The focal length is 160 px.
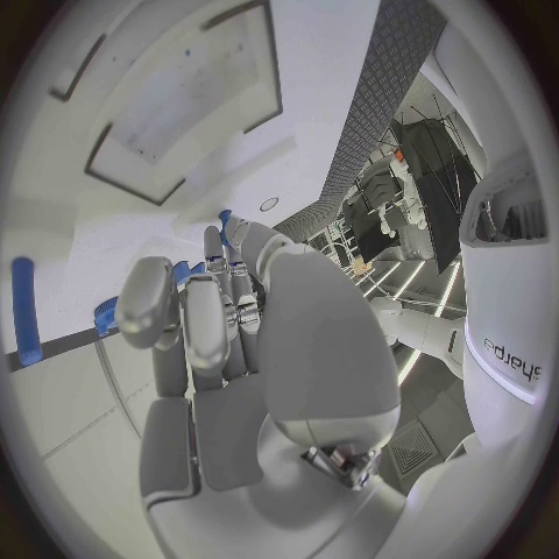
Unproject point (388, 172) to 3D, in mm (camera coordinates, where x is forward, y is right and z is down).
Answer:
(1286, 1238, -922)

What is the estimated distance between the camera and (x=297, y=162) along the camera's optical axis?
128 millimetres

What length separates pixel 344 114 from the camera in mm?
91

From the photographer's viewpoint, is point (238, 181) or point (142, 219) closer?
point (142, 219)

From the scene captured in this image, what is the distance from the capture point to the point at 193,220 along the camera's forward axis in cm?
11.8

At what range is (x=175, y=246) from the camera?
133 millimetres

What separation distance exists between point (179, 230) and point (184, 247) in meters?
0.031

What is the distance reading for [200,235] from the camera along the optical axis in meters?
0.145

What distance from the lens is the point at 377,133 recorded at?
0.128 m

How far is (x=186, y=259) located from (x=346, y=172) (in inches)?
9.55

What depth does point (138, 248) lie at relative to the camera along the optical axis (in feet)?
0.323

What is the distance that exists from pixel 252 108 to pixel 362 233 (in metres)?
2.807

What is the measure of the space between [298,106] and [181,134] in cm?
7.1

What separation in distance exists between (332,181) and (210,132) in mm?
210

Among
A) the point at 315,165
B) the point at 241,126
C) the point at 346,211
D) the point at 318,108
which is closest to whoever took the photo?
the point at 241,126

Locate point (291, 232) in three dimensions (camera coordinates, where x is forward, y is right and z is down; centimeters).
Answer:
(38.3, 4.4, -9.3)

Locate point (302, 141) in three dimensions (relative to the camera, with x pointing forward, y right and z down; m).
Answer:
(0.104, 0.022, -0.087)

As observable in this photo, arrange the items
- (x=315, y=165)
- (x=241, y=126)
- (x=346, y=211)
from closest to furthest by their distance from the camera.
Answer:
(x=241, y=126) → (x=315, y=165) → (x=346, y=211)

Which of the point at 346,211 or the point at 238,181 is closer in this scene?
the point at 238,181

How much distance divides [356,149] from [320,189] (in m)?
0.076

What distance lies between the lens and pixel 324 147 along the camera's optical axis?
0.407 feet

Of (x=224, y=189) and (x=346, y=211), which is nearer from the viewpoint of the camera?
(x=224, y=189)

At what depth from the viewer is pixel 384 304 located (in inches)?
16.44
